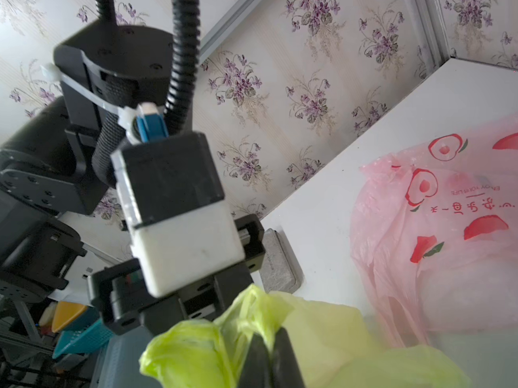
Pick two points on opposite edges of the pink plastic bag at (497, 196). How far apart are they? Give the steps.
Actual size ≈ 29.3 cm
Endpoints: (487, 124), (515, 324)
Size in the image = √((515 - 487)² + (324 - 124)²) = 202 px
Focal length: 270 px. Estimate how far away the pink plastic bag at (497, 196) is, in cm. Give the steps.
Distance from the camera = focal length · actual size / size in the image = 270 · 29.3 / 202 = 39.2 cm
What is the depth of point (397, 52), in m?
0.669
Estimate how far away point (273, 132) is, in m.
0.704
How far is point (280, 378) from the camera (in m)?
0.070
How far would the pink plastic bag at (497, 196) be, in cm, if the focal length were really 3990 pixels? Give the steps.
Distance from the camera = focal length · actual size / size in the image = 3990 · 29.3 / 202 = 578.7 cm
